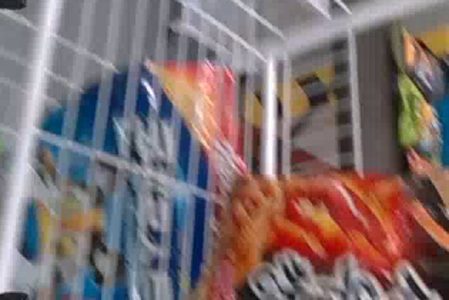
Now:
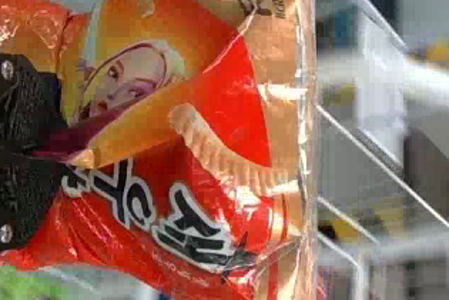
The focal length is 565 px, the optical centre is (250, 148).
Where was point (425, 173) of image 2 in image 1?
hidden
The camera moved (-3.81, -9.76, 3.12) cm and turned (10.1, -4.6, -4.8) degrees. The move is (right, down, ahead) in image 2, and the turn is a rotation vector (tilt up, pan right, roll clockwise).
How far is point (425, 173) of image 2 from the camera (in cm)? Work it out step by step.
Same point in image 1: hidden, so can't triangulate
Depth ≈ 122.6 cm
